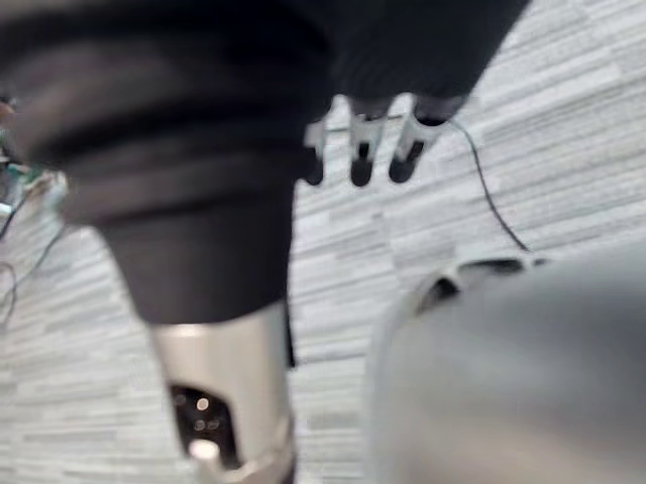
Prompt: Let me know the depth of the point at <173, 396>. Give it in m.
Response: ~0.061 metres

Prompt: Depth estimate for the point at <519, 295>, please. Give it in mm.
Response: ~108 millimetres

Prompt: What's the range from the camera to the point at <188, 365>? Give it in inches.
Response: ~2.3 inches

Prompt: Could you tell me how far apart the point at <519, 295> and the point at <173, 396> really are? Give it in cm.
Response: ~11.2 centimetres

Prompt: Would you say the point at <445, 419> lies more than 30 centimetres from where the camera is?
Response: no

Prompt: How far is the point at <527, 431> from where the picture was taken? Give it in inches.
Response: ~3.4 inches

